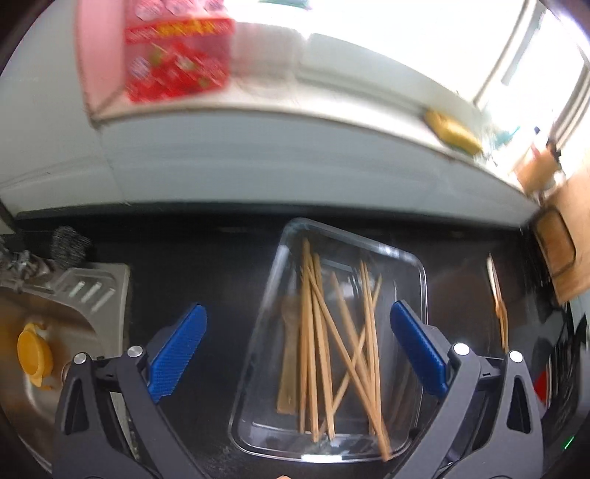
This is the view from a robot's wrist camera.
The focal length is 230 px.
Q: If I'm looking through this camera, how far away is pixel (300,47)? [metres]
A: 0.181 m
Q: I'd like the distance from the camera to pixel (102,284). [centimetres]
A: 20.7 cm
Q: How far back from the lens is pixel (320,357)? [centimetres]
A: 23.3 cm
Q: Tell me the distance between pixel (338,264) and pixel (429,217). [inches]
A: 8.3 in
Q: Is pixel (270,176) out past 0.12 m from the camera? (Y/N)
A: Y
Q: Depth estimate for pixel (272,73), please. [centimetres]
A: 19.4 cm
